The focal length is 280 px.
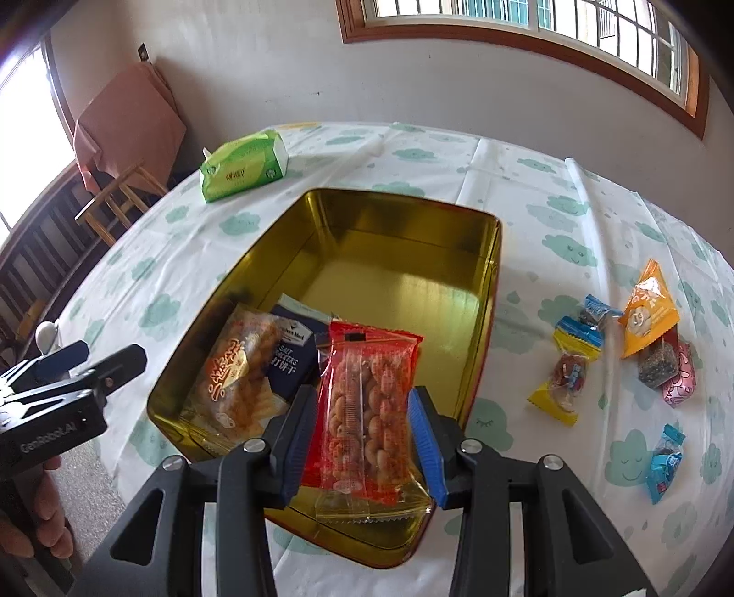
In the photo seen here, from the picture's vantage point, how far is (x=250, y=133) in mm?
1383

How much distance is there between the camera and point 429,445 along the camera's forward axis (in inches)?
3.13

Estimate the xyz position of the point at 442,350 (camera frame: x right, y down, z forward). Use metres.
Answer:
(0.056, 0.022, 0.189)

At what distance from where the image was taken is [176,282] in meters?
0.275

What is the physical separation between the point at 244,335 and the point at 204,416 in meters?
0.059

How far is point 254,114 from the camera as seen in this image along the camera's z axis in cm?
125.0

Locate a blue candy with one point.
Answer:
[665, 464]

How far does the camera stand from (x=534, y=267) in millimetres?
220

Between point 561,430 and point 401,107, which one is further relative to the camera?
point 401,107

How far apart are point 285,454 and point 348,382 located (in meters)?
0.078

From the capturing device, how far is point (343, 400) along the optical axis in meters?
0.141

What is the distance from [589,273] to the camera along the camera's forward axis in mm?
208

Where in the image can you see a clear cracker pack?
[230,372]

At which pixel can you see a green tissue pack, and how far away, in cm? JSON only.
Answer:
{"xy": [243, 170], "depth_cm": 34.4}

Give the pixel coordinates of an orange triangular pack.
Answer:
(647,312)

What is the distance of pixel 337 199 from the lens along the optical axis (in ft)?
0.793

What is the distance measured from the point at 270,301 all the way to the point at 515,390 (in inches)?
7.79

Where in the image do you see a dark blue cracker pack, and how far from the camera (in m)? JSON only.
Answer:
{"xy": [289, 354], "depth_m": 0.181}

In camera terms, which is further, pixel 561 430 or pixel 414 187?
pixel 414 187

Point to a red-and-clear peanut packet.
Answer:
(367, 404)

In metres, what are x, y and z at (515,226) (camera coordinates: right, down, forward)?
(0.163, -0.097, 0.255)

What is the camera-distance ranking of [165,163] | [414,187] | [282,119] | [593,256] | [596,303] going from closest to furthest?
[596,303]
[593,256]
[414,187]
[282,119]
[165,163]

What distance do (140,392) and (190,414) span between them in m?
0.108
